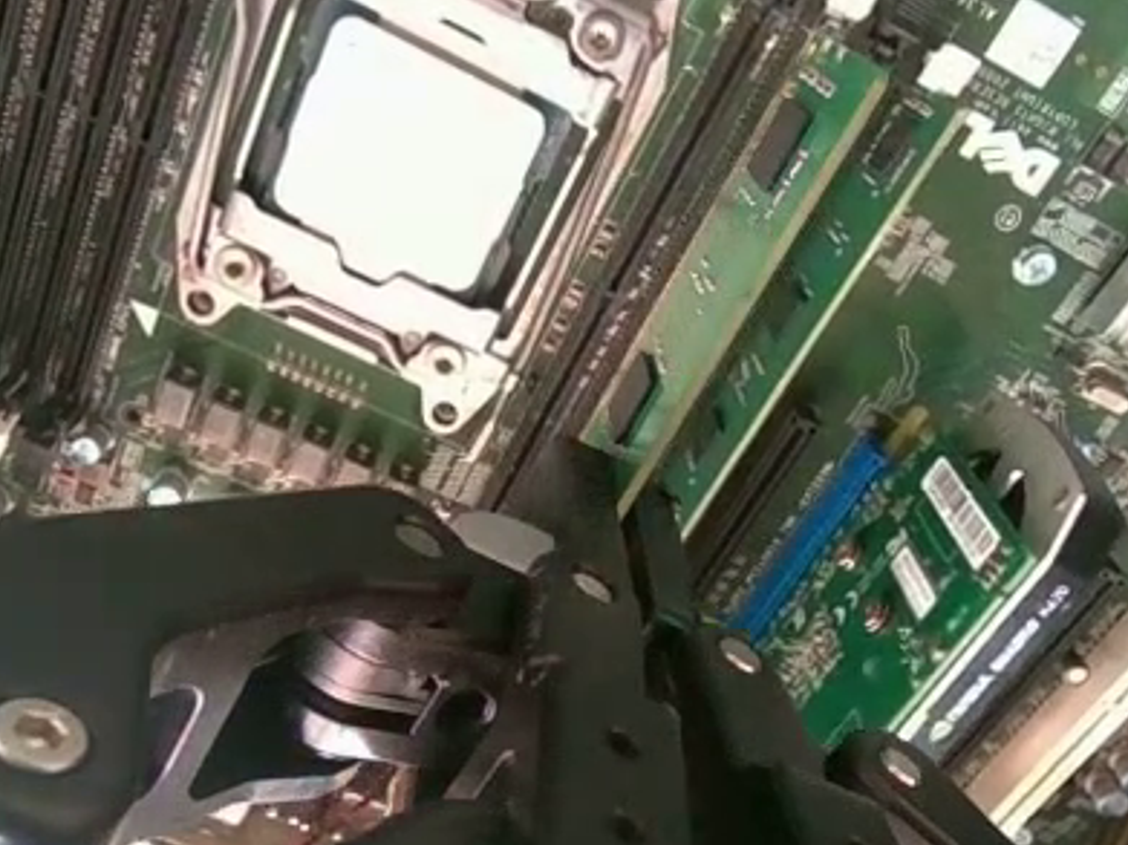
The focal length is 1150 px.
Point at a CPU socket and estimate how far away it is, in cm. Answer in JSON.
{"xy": [434, 108], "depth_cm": 21.0}
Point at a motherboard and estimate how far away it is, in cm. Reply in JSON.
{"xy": [976, 243], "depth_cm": 22.6}
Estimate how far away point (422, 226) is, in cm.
22.2
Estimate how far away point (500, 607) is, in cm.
12.9
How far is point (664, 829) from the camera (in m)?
0.087
